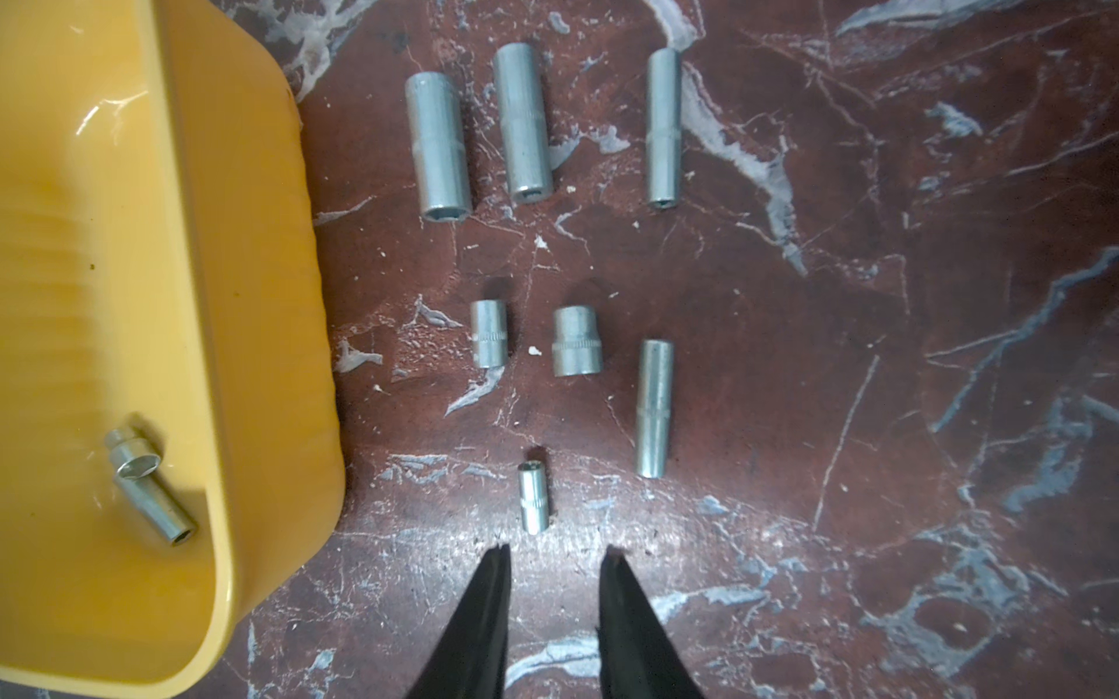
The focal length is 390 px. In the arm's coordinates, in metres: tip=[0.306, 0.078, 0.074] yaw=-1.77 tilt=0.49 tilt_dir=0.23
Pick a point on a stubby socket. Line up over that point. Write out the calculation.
Stubby socket: pixel (135, 453)
Going straight down, the gripper lands at: (588, 476)
Error right in the image ≈ -0.226 m
Error up in the image ≈ -0.003 m
Image right, in the arm's axes = (cos(yaw), sin(yaw)) = (cos(-1.77), sin(-1.77)) = (-0.198, -0.980)
Image up, in the arm's axes = (-sin(yaw), cos(yaw)) = (0.980, -0.198)
Move = error right × image right + error up × image up = -0.226 × (-0.198, -0.980) + (-0.003) × (0.980, -0.198) = (0.042, 0.222) m
New position = tip + move = (0.306, 0.078) + (0.042, 0.222) = (0.348, 0.300) m
Distance to move = √(0.042² + 0.222²) = 0.226 m
Already lined up (within 0.02 m)? 0.226 ≥ 0.02, so no
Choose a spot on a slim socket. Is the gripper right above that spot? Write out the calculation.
Slim socket: pixel (166, 514)
Going straight down, the gripper lands at: (588, 476)
Error right in the image ≈ -0.213 m
Error up in the image ≈ -0.033 m
Image right, in the arm's axes = (cos(yaw), sin(yaw)) = (cos(-1.77), sin(-1.77)) = (-0.198, -0.980)
Image up, in the arm's axes = (-sin(yaw), cos(yaw)) = (0.980, -0.198)
Move = error right × image right + error up × image up = -0.213 × (-0.198, -0.980) + (-0.033) × (0.980, -0.198) = (0.010, 0.215) m
New position = tip + move = (0.306, 0.078) + (0.010, 0.215) = (0.316, 0.293) m
Distance to move = √(0.010² + 0.215²) = 0.215 m
Lined up (within 0.02 m)? 0.215 ≥ 0.02, so no
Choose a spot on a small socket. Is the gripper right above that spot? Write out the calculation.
Small socket: pixel (535, 500)
Going straight down, the gripper lands at: (588, 476)
Error right in the image ≈ -0.020 m
Error up in the image ≈ -0.007 m
Image right, in the arm's axes = (cos(yaw), sin(yaw)) = (cos(-1.77), sin(-1.77)) = (-0.198, -0.980)
Image up, in the arm's axes = (-sin(yaw), cos(yaw)) = (0.980, -0.198)
Move = error right × image right + error up × image up = -0.020 × (-0.198, -0.980) + (-0.007) × (0.980, -0.198) = (-0.003, 0.021) m
New position = tip + move = (0.306, 0.078) + (-0.003, 0.021) = (0.303, 0.099) m
Distance to move = √((-0.003)² + 0.021²) = 0.021 m
Lined up (within 0.02 m)? 0.021 ≥ 0.02, so no
